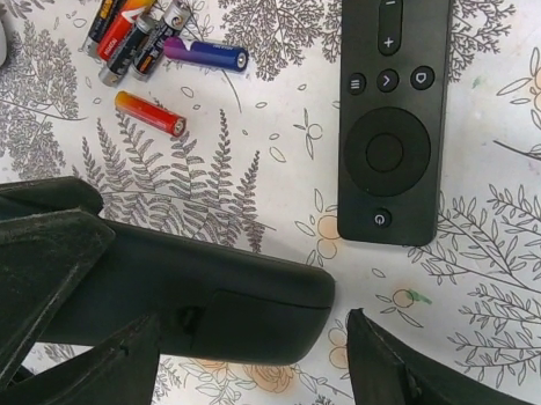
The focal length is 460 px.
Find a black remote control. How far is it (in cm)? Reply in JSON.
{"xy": [394, 26], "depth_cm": 15.6}
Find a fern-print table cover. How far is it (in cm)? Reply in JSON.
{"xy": [513, 297], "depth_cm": 16.7}
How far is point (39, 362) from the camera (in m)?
0.355
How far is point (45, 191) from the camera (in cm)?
13.8
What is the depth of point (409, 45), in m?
0.155
